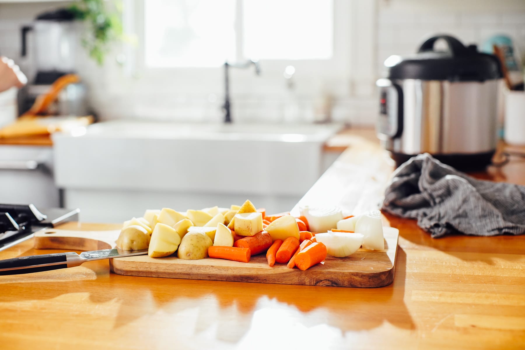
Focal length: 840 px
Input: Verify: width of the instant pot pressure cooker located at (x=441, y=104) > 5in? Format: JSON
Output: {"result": true}
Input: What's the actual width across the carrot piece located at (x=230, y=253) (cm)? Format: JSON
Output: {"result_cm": 1.9}
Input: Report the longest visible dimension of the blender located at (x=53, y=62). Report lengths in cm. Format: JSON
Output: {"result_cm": 36.7}
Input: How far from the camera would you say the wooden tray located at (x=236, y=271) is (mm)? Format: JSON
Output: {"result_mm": 1184}
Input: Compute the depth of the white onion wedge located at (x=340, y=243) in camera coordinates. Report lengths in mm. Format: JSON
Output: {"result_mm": 1212}
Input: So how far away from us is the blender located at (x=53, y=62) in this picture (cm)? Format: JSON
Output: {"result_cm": 299.9}
